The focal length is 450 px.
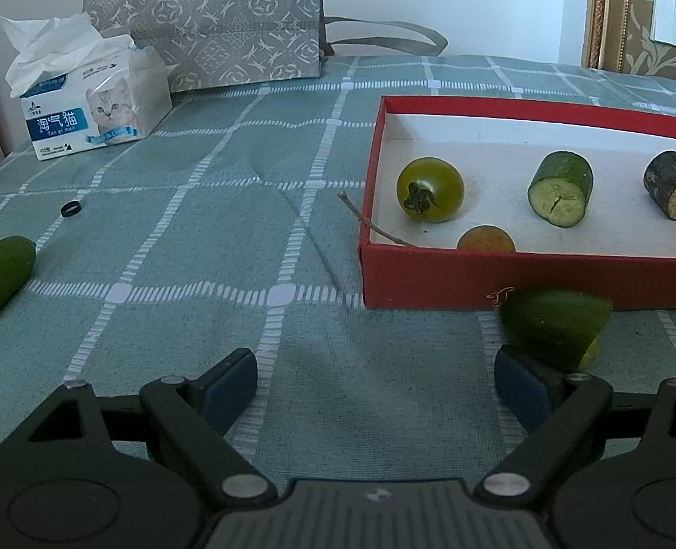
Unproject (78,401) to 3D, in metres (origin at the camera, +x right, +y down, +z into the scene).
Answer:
(-0.060, 0.030, 0.088)

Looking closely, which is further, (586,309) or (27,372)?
(27,372)

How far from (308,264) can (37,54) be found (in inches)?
13.84

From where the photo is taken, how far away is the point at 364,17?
0.664 metres

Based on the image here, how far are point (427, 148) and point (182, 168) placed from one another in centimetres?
18.1

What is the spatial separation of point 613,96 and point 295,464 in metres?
0.520

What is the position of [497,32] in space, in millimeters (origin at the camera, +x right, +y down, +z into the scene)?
(271, -421, 659)

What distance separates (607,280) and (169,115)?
16.50 inches

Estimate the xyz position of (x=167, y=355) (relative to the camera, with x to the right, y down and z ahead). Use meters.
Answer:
(-0.072, 0.034, 0.176)

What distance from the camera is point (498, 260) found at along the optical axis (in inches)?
6.31

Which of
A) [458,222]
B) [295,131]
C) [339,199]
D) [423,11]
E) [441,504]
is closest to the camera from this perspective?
[441,504]

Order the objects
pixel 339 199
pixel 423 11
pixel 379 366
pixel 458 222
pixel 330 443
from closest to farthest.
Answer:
pixel 330 443 → pixel 379 366 → pixel 458 222 → pixel 339 199 → pixel 423 11

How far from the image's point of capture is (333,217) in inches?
9.66

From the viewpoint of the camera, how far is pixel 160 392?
0.319 ft

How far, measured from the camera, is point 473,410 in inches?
5.76

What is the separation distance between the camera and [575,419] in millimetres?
77

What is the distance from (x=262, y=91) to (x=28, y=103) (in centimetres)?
25.0

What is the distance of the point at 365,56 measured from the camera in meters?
0.550

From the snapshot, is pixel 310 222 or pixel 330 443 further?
pixel 310 222

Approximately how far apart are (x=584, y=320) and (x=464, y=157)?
17.9 centimetres

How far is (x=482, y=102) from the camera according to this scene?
303 millimetres

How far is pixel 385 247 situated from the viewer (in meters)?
0.167

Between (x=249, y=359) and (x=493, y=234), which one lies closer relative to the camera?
(x=249, y=359)
